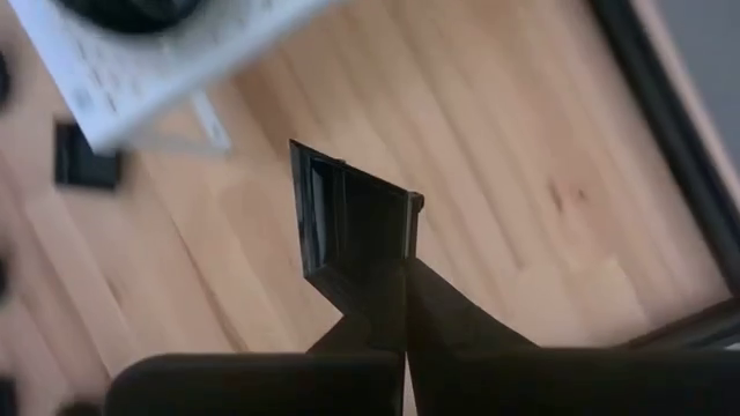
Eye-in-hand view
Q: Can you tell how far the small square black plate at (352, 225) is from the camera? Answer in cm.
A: 14.1 centimeters.
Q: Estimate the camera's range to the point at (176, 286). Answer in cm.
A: 33.9 centimeters.
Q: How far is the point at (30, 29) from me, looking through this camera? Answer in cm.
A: 19.0 centimeters.
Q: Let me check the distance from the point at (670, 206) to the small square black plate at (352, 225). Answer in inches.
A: 11.1 inches.
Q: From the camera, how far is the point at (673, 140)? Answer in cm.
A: 27.8 centimeters.
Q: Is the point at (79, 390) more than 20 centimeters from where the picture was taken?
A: Yes.
